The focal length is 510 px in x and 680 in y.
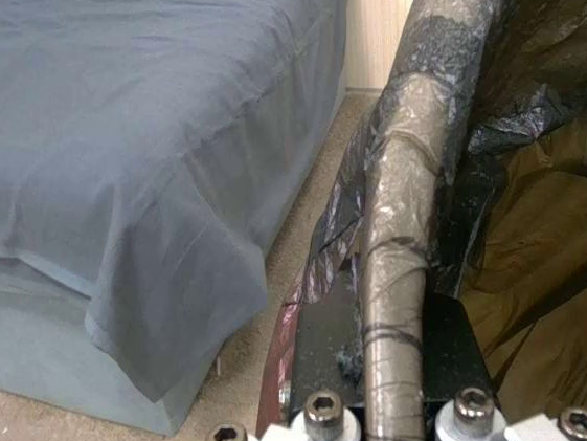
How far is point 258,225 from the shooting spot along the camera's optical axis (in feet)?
2.099

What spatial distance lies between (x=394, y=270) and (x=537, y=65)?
10.8 centimetres

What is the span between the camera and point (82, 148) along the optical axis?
0.486m

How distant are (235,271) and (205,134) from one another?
0.109 meters

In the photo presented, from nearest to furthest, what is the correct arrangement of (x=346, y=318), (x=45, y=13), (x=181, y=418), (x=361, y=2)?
1. (x=346, y=318)
2. (x=181, y=418)
3. (x=45, y=13)
4. (x=361, y=2)

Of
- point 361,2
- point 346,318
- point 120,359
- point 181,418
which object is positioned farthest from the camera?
point 361,2

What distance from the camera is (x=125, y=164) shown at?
470mm

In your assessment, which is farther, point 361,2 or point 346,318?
point 361,2

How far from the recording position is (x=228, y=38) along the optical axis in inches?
25.46

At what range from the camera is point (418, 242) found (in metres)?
0.111

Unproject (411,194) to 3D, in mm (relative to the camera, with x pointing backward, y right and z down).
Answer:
(-114, 27, -4)

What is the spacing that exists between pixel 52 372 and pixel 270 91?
37.5 cm

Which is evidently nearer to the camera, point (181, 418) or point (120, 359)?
point (120, 359)

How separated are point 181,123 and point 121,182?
0.271 feet

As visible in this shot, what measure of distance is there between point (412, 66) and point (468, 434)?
68 mm

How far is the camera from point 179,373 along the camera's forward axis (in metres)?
0.533

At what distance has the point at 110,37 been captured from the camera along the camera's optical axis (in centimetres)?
69.4

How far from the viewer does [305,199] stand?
936 millimetres

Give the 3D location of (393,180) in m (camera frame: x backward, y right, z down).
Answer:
(-0.116, 0.023, -0.007)

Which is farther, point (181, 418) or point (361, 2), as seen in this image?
point (361, 2)

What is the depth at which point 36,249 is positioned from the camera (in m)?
0.493

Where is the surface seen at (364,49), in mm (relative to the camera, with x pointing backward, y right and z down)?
(-1141, 160, -284)
